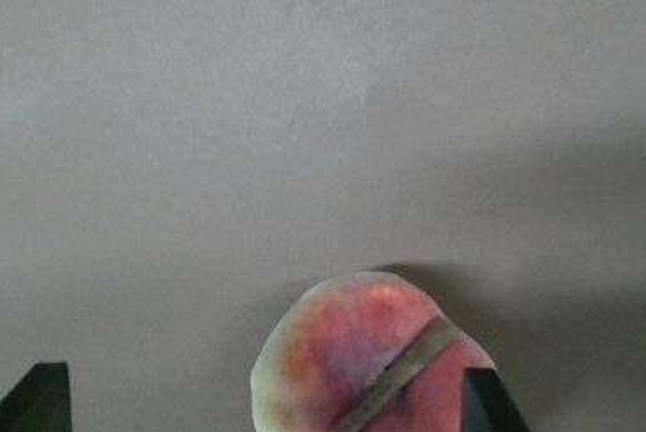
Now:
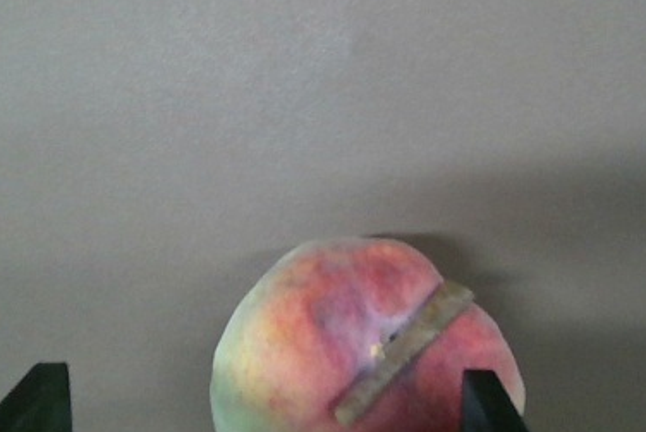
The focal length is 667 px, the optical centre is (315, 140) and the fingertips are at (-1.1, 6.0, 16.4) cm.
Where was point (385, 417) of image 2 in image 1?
out of view
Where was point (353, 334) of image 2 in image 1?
[350, 369]
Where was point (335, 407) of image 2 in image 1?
[331, 431]
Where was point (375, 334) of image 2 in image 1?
[370, 368]
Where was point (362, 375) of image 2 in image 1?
[355, 405]
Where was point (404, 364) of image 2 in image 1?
[391, 395]
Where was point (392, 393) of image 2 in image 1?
[379, 419]
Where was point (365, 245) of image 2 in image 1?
[369, 284]
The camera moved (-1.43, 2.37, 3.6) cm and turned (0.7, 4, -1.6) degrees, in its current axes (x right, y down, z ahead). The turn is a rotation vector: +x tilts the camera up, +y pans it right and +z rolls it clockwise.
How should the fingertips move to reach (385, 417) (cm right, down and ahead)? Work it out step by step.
Same point in image 1: out of view, so can't triangulate
Depth by eye ≈ 15.0 cm
Right of the camera = (x - centre x) · depth / focal length = (385 - 315) · 15.0 / 667 = 1.6 cm
Down from the camera = (y - centre y) · depth / focal length = (417 - 140) · 15.0 / 667 = 6.2 cm
From the fingertips = (right, down, depth) - fingertips = (1.6, 6.2, 15.0) - (-1.1, 6.0, 16.4) = (2.7, 0.2, -1.4) cm
Between the fingers? maybe
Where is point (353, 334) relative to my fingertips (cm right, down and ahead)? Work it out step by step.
Same point in image 1: (350, 369)
Lens distortion: small
Without the rotation = (350, 369) rotated by (-0.7, -4, 1.6) degrees = (297, 378)
Parallax in x = 297 - 353 = -56 px
Pixels from centre = 297 - 315 = -18 px
Depth = (focal length · move right - pixels from centre · move ahead) / parallax = (667 · (-1.43) - (-18) · 3.6) / (-56) = (-953.81 - (-64.8)) / (-56) = -889.01 / (-56) = 15.9 cm
Right of the camera = (x - centre x) · depth / focal length = (353 - 315) · 15.9 / 667 = 0.9 cm
Down from the camera = (y - centre y) · depth / focal length = (334 - 140) · 15.9 / 667 = 4.6 cm
From the fingertips = (right, down, depth) - fingertips = (0.9, 4.6, 15.9) - (-1.1, 6.0, 16.4) = (2.0, -1.4, -0.5) cm
Between the fingers? maybe
